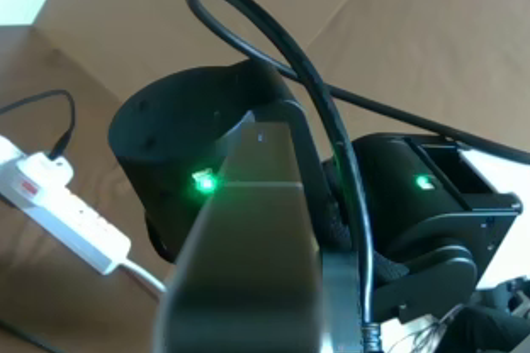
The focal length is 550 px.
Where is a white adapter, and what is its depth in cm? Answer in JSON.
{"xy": [28, 179], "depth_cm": 58.4}
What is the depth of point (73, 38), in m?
0.99
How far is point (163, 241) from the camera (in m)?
0.22
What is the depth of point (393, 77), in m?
0.91
